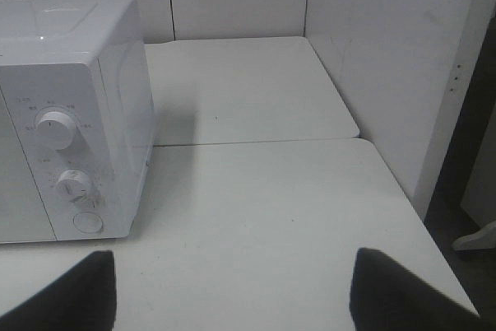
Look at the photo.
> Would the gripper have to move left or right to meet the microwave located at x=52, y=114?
left
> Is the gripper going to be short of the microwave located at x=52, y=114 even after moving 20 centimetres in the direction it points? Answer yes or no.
yes
